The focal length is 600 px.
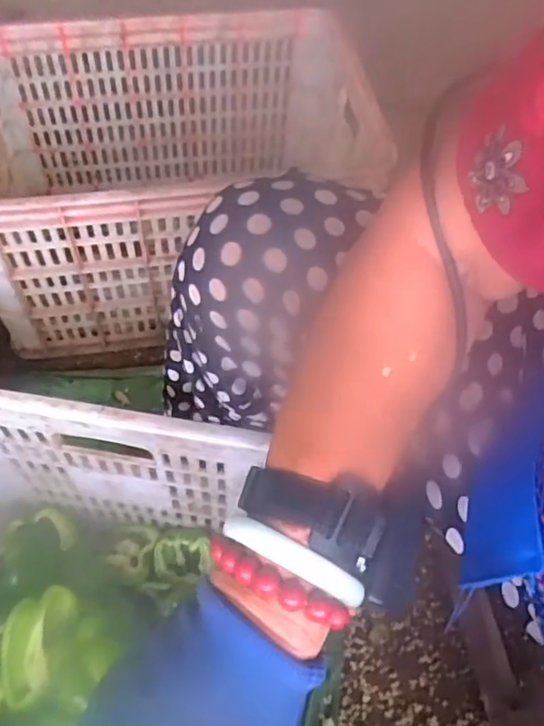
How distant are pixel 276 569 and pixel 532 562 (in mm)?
113

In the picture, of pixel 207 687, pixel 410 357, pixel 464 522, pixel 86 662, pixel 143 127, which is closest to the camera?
pixel 207 687

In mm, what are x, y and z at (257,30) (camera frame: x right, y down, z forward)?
(-22, -472, 869)

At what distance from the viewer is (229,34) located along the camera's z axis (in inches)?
34.03

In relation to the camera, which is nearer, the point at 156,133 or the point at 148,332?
the point at 148,332

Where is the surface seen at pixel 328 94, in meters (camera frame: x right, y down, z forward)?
(0.081, -0.385, 0.880)

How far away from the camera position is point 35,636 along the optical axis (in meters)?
0.518

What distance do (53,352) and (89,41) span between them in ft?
1.430

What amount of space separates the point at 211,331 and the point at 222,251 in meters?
0.061

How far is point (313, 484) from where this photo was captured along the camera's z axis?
0.886ft

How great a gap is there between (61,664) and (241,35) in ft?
2.703

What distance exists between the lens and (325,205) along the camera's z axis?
0.356 metres

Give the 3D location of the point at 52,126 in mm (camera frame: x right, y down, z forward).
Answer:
(-342, -365, 925)

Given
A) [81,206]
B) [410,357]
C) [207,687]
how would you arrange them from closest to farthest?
[207,687]
[410,357]
[81,206]

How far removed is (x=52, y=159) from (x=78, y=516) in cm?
60.1

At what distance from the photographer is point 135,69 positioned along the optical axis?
2.886 ft

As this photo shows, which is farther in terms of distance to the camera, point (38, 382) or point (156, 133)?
point (156, 133)

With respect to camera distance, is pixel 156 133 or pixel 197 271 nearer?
pixel 197 271

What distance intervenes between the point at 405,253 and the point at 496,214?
0.167ft

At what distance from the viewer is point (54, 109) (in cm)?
90.3

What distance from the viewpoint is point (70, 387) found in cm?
83.6

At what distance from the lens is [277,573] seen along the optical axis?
253 millimetres

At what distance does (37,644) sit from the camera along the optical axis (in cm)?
51.7
